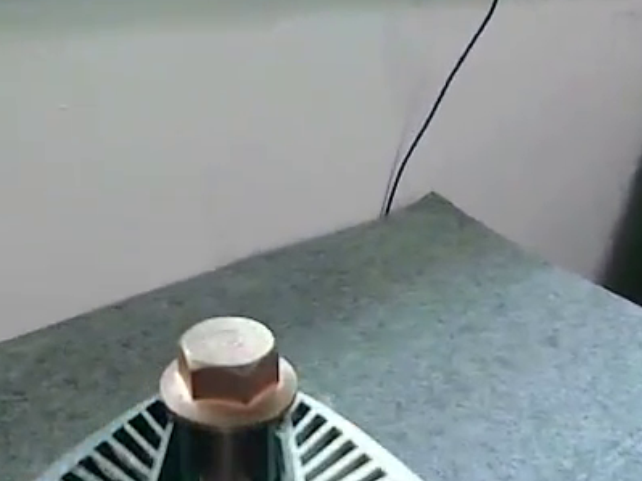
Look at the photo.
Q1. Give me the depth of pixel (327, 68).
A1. about 22.6 inches

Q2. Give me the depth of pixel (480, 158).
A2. about 31.6 inches

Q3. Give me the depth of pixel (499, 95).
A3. about 30.4 inches

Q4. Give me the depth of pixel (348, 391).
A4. about 18.8 inches

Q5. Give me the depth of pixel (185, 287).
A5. about 22.0 inches

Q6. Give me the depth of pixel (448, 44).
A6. about 26.5 inches

